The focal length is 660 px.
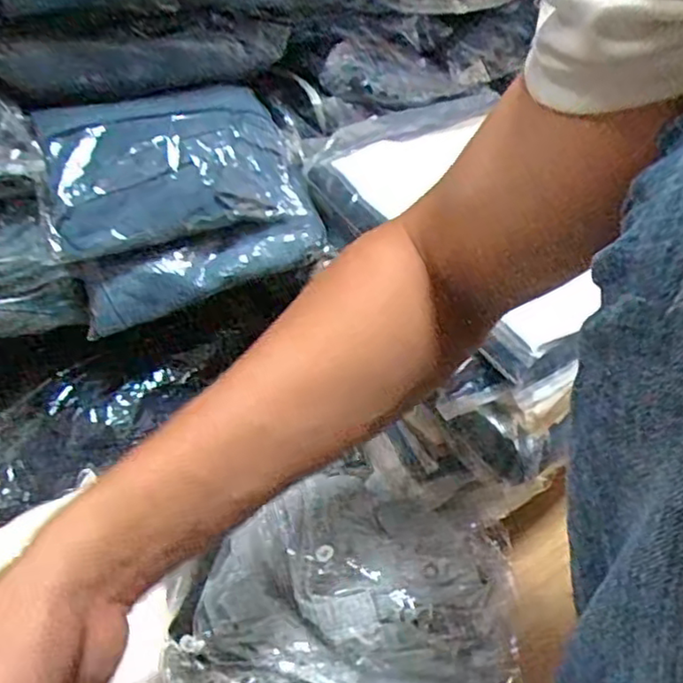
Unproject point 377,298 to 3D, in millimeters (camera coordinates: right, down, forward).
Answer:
(18, -21, 328)

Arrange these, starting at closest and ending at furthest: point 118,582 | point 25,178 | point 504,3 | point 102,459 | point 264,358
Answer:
point 118,582 < point 264,358 < point 25,178 < point 102,459 < point 504,3

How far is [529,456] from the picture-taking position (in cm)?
49.0

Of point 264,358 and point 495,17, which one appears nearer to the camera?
point 264,358

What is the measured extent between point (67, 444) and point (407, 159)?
0.412 m

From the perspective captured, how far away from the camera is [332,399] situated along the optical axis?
1.044 feet

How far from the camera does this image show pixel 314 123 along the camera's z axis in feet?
2.052

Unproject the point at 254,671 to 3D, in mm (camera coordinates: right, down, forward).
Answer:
(-56, 211, 423)

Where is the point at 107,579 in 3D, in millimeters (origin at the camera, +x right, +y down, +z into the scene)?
(-94, 95, 265)

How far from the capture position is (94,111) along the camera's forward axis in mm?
554

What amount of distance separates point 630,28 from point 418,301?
0.568ft

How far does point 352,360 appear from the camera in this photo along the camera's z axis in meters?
0.321

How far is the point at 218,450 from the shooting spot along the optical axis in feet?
0.966

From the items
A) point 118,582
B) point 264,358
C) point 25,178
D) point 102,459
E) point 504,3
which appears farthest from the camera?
point 504,3

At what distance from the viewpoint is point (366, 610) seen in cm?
43.1

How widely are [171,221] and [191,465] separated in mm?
307

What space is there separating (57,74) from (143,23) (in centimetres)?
8.5

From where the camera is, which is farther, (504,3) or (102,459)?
(504,3)

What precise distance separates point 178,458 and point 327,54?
46.2cm

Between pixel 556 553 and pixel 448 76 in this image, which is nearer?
pixel 556 553

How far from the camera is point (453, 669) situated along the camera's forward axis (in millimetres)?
450

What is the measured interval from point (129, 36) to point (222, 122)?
0.320 feet

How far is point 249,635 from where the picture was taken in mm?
434
